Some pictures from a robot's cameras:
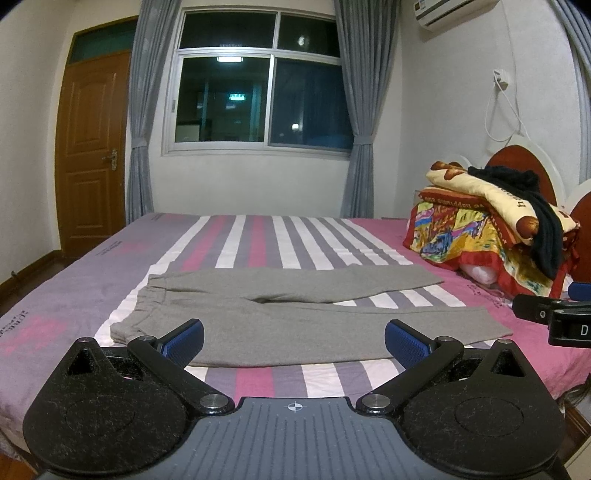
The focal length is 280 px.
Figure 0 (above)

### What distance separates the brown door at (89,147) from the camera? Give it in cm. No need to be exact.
182

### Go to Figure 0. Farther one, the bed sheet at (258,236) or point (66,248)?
point (66,248)

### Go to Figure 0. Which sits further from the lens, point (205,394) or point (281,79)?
point (281,79)

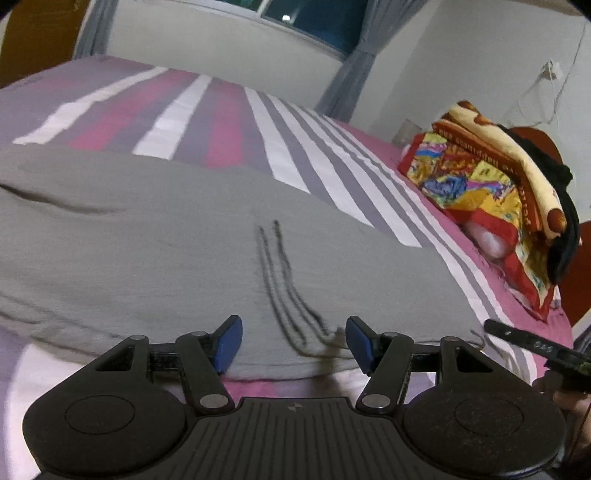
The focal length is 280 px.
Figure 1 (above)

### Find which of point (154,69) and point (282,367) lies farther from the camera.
point (154,69)

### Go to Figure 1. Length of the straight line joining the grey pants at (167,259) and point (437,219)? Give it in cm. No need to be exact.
69

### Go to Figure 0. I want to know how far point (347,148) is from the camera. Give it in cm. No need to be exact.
235

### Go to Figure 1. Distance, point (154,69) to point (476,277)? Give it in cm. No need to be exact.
126

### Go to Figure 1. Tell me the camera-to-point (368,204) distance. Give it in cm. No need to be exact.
49

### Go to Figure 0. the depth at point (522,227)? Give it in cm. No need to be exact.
63

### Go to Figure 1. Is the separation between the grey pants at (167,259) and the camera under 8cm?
No

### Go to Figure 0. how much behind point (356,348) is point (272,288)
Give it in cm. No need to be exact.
22

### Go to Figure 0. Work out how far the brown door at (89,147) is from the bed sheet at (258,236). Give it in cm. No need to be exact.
204

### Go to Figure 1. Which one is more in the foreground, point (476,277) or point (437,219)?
point (476,277)

